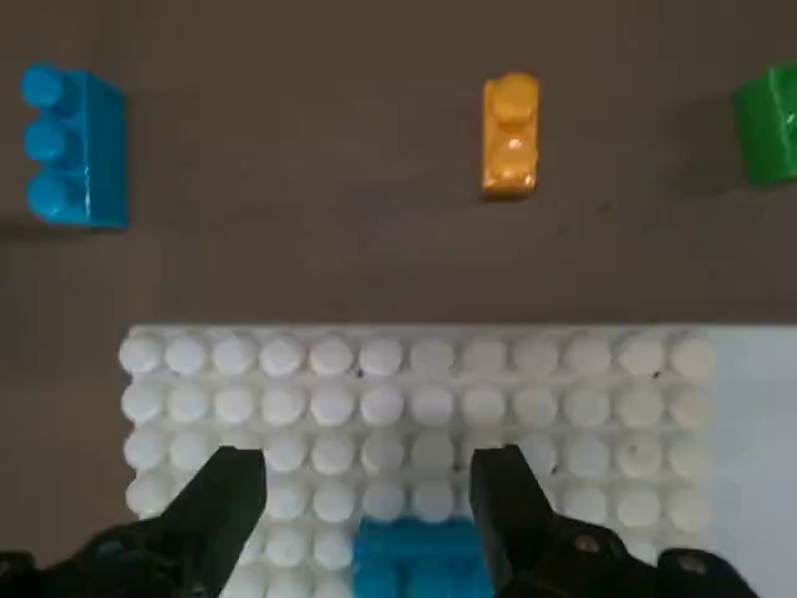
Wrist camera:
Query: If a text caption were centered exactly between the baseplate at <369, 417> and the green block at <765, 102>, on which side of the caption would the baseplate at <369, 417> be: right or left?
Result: left
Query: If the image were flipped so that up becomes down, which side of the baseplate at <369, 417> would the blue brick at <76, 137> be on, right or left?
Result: left
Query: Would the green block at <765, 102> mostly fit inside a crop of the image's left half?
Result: no
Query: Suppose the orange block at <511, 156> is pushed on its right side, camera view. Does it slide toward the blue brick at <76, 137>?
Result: yes
